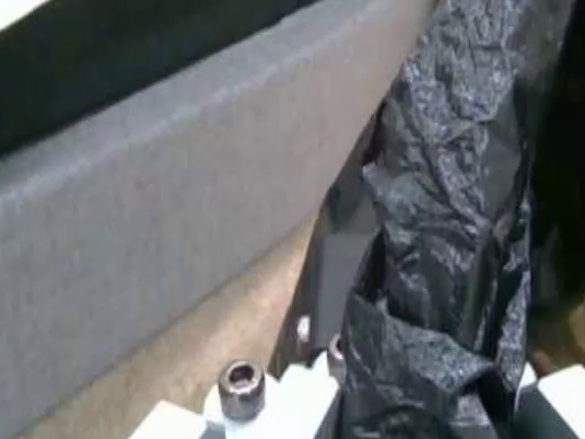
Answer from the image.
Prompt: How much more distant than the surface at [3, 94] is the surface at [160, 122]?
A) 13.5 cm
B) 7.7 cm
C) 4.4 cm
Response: B

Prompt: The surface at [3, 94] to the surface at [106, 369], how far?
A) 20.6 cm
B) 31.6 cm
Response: A

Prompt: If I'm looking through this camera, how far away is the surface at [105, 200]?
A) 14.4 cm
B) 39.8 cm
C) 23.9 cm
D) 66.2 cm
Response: B

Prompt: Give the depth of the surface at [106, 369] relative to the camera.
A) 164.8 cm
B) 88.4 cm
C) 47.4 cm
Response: C

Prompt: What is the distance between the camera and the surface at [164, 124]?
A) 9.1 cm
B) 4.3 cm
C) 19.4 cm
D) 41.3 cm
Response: D

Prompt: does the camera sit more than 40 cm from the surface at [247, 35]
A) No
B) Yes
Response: B

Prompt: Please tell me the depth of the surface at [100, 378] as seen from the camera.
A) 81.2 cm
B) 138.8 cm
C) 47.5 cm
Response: C

